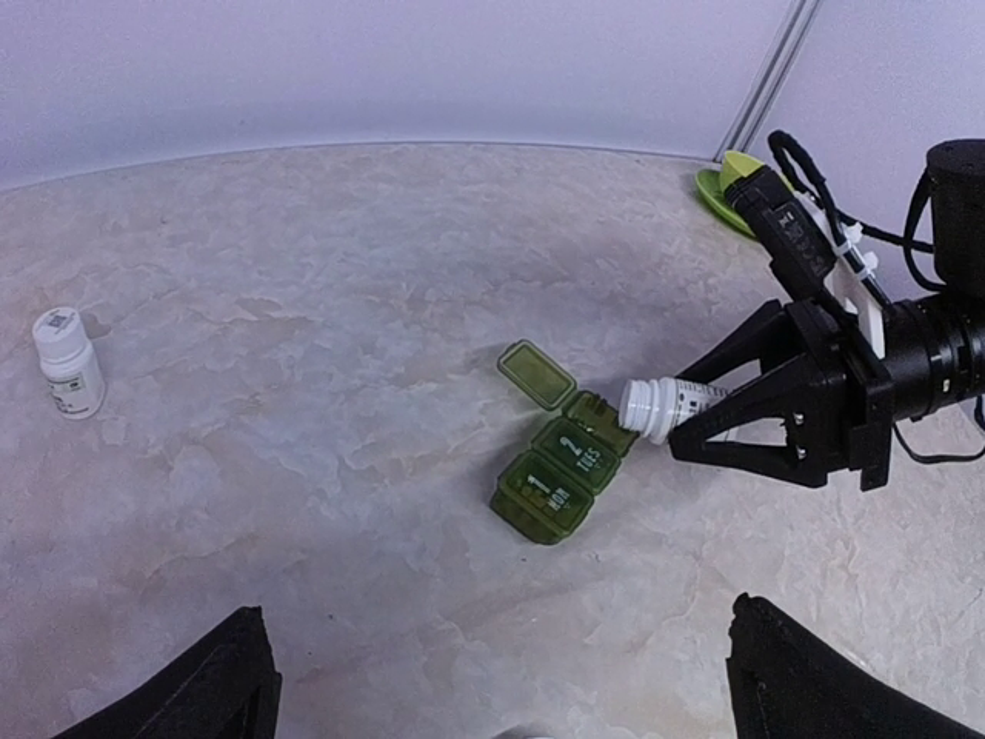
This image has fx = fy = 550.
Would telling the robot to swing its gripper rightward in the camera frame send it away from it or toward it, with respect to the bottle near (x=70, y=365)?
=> away from it
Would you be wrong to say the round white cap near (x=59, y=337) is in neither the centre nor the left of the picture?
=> yes
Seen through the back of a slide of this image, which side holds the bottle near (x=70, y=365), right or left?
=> right
